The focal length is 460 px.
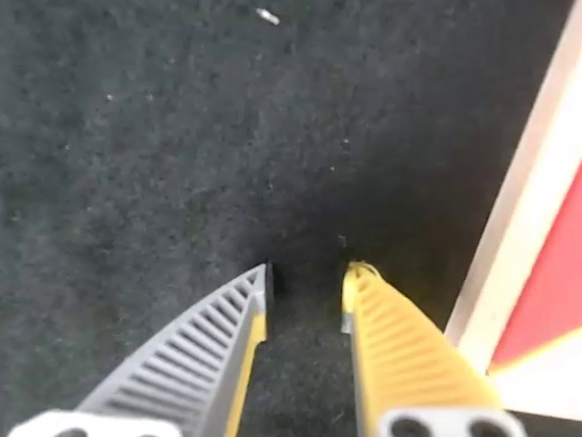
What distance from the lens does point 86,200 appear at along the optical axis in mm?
105

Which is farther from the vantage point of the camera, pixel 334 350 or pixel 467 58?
pixel 334 350

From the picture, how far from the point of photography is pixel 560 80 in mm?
91

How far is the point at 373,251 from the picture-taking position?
11.0 centimetres

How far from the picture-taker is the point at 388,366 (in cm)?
8.9

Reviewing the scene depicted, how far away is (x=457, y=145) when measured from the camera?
10.0 centimetres

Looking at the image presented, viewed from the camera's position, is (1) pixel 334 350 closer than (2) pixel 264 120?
No

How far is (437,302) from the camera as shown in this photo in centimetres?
11.6

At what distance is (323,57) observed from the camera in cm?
9.2

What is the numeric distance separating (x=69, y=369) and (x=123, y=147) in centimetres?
6.4

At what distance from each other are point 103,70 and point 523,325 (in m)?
0.109

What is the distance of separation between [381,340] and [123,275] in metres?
0.062

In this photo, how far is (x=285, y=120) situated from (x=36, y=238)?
0.064 m

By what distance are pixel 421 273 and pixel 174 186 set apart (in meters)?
0.062

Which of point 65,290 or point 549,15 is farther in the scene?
point 65,290

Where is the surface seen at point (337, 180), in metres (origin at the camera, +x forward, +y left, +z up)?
(0.103, -0.010, 0.009)

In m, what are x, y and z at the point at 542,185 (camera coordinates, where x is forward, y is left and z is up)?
(0.097, -0.053, 0.007)

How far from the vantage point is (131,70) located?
93 mm

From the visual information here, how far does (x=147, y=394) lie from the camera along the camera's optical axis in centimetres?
8.2

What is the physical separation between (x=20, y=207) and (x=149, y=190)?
29mm

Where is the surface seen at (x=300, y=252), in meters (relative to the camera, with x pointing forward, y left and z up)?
(0.110, -0.002, -0.008)
